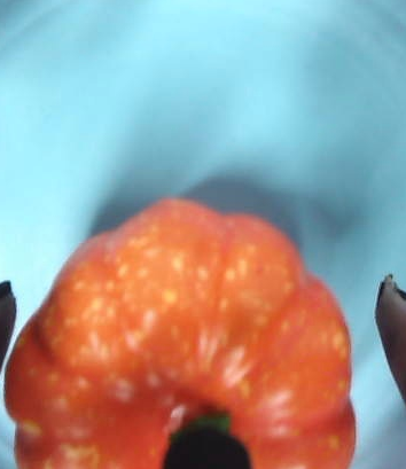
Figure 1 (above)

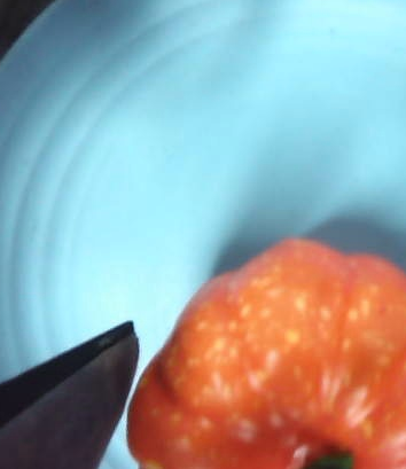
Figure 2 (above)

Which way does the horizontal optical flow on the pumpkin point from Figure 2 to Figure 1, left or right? left
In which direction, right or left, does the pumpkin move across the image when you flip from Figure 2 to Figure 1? left
